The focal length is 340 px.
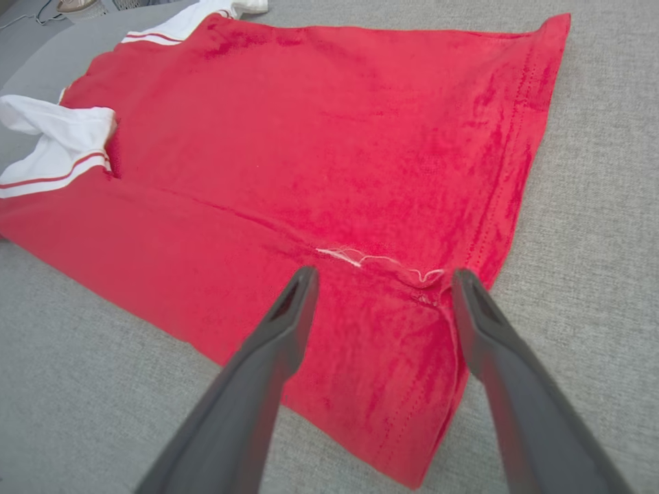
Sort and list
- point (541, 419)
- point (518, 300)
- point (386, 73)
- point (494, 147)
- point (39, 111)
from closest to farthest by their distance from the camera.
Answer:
1. point (541, 419)
2. point (518, 300)
3. point (494, 147)
4. point (386, 73)
5. point (39, 111)

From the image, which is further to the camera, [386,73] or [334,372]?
[386,73]

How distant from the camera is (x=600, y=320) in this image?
127 mm

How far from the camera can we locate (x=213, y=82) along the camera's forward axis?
0.288 meters

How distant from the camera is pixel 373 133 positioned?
0.204 m

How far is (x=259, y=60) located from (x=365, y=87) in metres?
0.108

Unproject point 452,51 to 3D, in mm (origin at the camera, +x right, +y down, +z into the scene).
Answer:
(80, -128, 210)

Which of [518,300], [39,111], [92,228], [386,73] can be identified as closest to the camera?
[518,300]

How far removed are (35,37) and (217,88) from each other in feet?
8.003

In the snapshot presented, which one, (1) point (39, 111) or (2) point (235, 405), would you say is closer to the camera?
(2) point (235, 405)

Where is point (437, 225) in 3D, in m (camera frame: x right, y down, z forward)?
(0.055, -0.011, 0.166)

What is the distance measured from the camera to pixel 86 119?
0.297 metres

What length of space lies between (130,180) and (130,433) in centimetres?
17.1

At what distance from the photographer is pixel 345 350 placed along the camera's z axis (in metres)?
0.160

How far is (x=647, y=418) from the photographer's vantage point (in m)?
0.111

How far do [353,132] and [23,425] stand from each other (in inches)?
11.64

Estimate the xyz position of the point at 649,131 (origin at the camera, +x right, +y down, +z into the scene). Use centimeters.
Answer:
(16.2, -5.9, 14.8)

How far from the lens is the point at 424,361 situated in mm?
143

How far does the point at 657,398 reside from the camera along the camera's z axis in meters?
0.111

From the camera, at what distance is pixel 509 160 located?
0.159 metres

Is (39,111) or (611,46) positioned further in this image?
(39,111)

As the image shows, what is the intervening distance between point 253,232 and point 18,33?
290.5cm

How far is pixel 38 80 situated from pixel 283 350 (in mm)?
552
